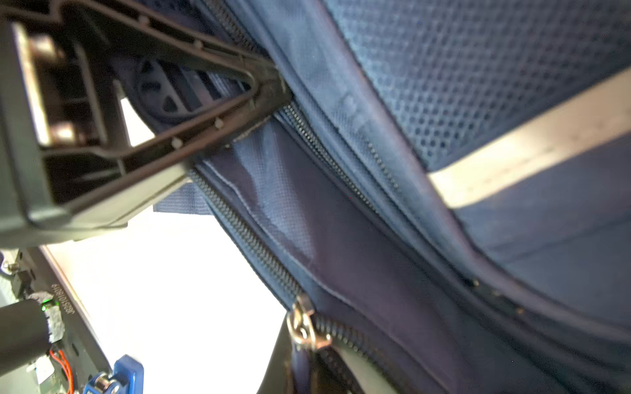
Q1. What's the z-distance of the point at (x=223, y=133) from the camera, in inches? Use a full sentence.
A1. The point at (x=223, y=133) sits 2.8 inches from the camera.

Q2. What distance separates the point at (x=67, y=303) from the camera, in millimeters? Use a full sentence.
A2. From the viewpoint of this photo, the point at (x=67, y=303) is 253 millimeters away.

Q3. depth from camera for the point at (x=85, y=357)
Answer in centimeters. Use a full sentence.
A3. The point at (x=85, y=357) sits 24.1 centimeters from the camera.

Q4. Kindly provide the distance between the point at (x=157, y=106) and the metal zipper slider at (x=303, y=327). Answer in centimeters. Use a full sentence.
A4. The distance of the point at (x=157, y=106) from the metal zipper slider at (x=303, y=327) is about 8.4 centimeters.

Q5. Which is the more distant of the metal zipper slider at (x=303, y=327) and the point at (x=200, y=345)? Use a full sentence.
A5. Of the metal zipper slider at (x=303, y=327) and the point at (x=200, y=345), the more remote from the camera is the point at (x=200, y=345).

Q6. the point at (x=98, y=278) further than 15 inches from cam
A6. No

